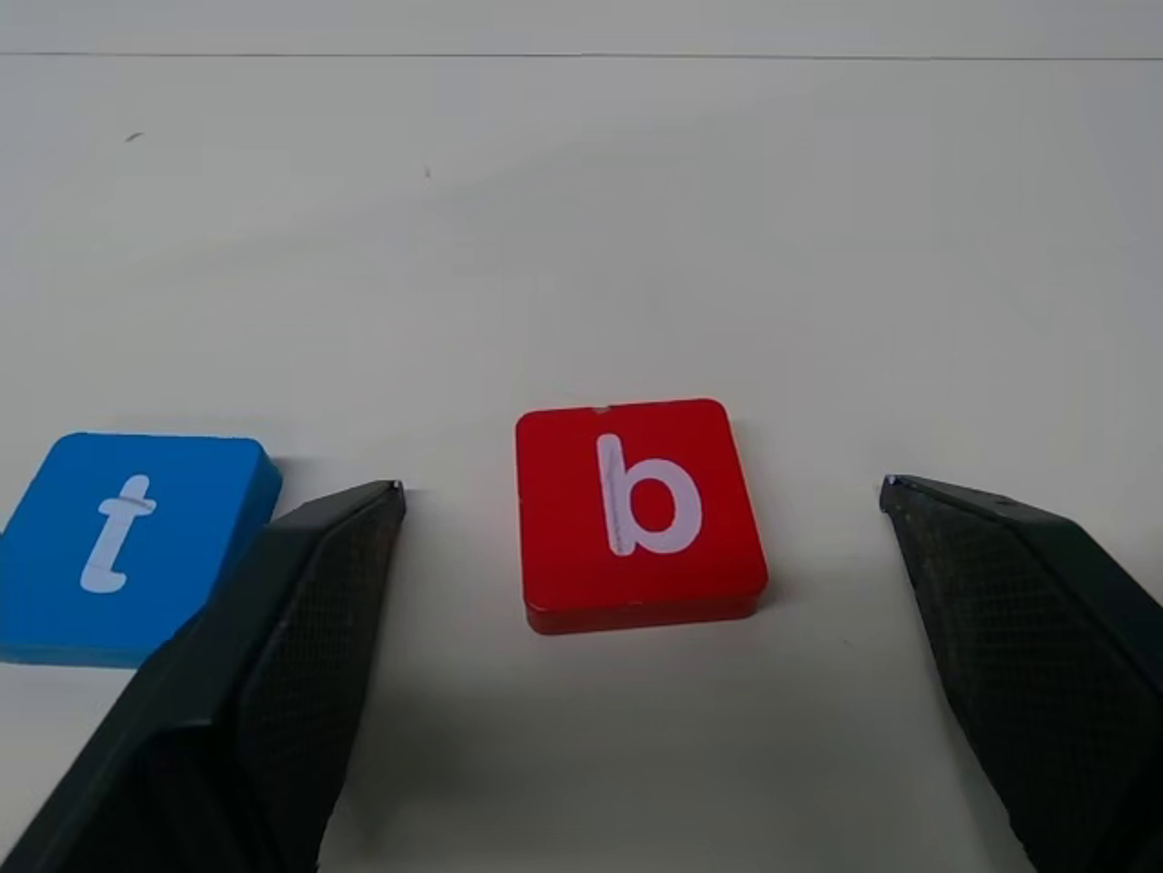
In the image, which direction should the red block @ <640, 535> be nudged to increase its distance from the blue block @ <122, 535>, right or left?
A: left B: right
B: right
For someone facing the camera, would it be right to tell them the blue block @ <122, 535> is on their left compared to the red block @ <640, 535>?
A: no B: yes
A: no
